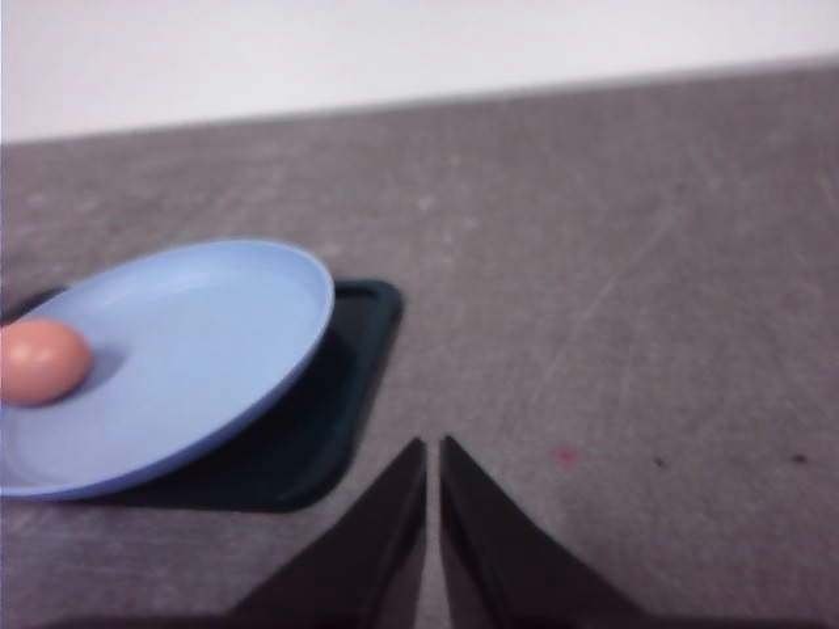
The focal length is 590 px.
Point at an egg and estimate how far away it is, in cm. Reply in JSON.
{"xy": [47, 359], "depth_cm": 29.9}
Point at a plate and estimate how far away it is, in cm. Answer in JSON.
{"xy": [199, 333], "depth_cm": 34.6}
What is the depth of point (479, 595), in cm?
7.4
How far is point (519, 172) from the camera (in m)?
0.482
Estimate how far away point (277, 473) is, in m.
0.259
